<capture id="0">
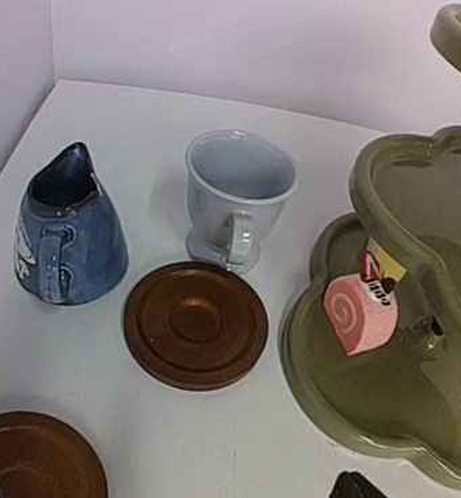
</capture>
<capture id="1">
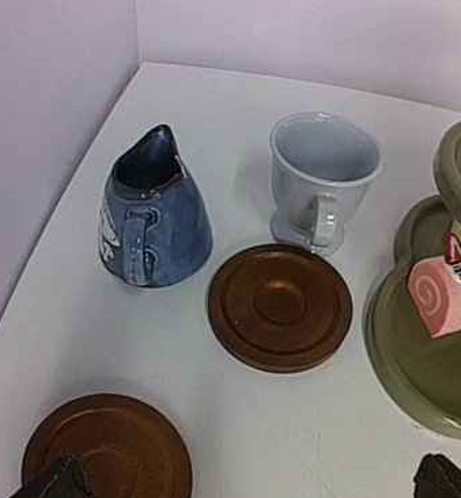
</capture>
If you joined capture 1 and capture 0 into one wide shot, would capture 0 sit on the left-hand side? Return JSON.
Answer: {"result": "no"}
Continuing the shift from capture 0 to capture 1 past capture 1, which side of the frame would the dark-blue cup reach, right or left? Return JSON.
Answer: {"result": "right"}
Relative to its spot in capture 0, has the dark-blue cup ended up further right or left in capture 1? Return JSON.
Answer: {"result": "right"}
